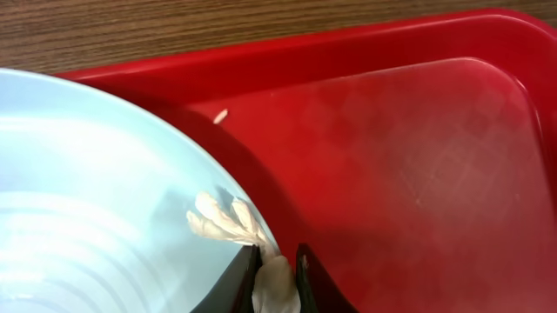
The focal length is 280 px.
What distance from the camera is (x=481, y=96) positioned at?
0.414ft

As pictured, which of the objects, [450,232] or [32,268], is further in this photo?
[450,232]

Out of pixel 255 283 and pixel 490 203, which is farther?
pixel 490 203

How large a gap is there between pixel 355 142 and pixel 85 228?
107mm

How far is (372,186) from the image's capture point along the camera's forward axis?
11.8 cm

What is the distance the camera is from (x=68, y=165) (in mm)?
97

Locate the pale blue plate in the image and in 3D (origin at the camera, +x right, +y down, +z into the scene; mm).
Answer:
[87, 190], at (-67, 12, 98)

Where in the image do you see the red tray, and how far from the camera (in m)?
(418, 156), 0.121 m

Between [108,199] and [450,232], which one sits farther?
[450,232]

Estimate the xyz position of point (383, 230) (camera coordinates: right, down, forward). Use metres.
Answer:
(0.044, 0.031, 0.118)

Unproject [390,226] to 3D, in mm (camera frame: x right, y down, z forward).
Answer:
(47, 29, 119)

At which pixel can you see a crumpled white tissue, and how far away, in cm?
(228,223), 9.8 cm

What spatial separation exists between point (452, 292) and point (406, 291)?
0.071 ft

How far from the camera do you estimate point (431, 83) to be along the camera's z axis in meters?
0.124

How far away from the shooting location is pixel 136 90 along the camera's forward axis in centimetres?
10.0

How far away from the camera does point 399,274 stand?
0.118m

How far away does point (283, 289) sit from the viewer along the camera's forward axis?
3.44 inches

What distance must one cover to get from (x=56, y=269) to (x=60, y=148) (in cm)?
4.2

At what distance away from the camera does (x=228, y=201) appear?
0.098 metres
